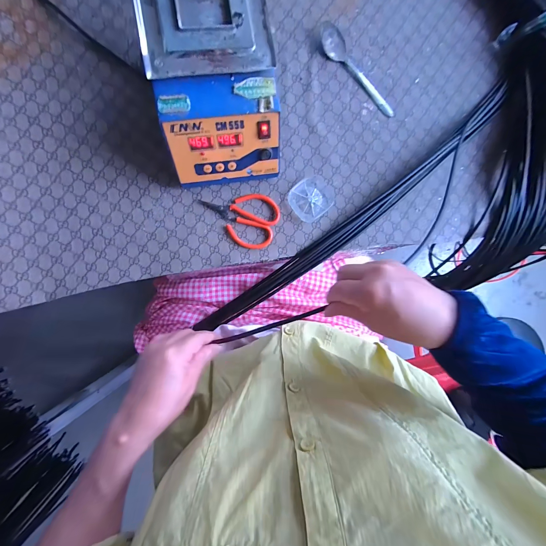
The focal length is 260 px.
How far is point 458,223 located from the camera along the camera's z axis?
0.41m

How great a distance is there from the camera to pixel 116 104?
0.35 metres

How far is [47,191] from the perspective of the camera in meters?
0.35

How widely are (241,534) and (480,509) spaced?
0.515ft

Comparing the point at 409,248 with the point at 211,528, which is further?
the point at 409,248

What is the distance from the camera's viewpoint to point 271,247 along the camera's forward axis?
389 millimetres

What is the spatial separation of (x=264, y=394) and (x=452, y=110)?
48.9 cm

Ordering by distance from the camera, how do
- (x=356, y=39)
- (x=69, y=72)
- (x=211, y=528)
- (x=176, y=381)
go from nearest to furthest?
(x=211, y=528) → (x=176, y=381) → (x=69, y=72) → (x=356, y=39)

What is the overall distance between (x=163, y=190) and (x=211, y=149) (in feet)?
0.33

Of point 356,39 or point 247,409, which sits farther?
point 356,39

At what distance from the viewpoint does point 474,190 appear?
0.41 metres

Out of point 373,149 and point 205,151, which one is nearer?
point 205,151

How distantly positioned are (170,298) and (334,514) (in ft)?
1.14

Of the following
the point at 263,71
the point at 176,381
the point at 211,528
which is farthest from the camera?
the point at 263,71

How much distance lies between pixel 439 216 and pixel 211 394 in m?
0.43

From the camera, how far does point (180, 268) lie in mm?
374

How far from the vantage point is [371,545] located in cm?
16.2

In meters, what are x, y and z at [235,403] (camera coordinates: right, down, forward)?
(-0.039, 0.136, 0.271)

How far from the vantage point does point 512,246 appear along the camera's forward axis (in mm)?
427

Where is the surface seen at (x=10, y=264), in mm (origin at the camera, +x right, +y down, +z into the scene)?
(-345, -12, 342)

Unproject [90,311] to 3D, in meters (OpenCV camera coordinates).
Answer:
(-0.803, 0.169, 1.142)

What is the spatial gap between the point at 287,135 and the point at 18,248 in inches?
15.74

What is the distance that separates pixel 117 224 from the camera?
36.5 centimetres
